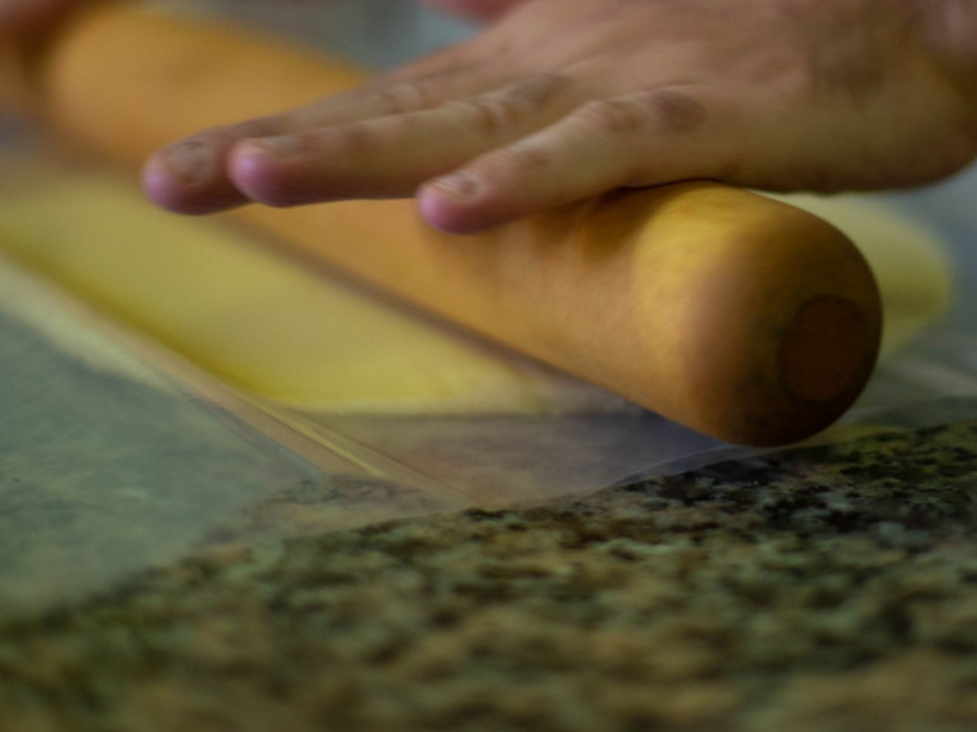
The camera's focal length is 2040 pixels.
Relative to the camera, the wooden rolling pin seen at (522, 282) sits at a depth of 46 centimetres.
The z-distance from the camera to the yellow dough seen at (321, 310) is 53 centimetres.
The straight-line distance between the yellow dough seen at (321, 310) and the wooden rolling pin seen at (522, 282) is 9 centimetres.
